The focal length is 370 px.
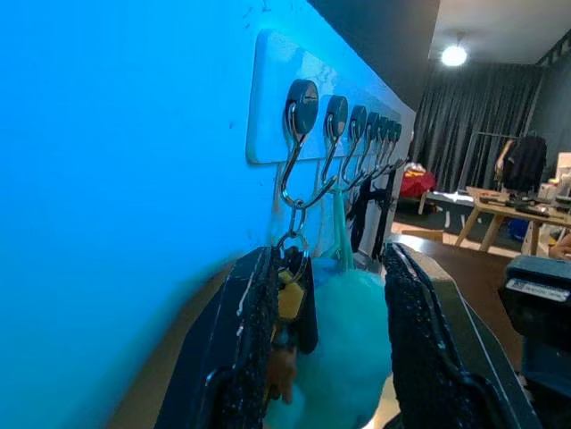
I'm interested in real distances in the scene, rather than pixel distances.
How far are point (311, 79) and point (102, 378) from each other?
0.362ft

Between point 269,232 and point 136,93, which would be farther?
point 269,232

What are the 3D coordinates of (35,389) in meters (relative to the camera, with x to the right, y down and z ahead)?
(-0.045, 0.031, 0.064)

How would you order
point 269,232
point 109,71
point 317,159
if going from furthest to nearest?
point 317,159 > point 269,232 > point 109,71

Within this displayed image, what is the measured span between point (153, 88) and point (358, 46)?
148 mm

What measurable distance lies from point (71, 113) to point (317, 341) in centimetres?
12.0

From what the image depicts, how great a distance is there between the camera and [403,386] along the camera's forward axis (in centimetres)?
8.5

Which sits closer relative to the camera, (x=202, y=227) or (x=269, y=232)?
(x=202, y=227)

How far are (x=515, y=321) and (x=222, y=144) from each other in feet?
0.64

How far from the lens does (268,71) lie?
0.10 metres

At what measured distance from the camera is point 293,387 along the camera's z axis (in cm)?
14.8

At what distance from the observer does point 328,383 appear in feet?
0.49

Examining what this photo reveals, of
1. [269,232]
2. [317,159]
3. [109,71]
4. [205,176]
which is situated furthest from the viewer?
[317,159]

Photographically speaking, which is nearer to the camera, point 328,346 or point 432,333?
point 432,333

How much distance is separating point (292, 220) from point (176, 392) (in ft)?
0.30

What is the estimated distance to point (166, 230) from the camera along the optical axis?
84mm

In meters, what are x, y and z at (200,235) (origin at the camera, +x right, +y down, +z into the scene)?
(-0.023, 0.006, 0.096)

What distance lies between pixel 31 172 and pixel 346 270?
13.2 centimetres

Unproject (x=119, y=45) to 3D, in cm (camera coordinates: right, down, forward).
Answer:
(-3.0, -3.0, 6.4)

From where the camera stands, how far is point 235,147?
10.0cm

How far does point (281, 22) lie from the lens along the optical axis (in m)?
0.11

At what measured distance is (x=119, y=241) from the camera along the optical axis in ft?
0.24

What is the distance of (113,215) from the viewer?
0.230ft
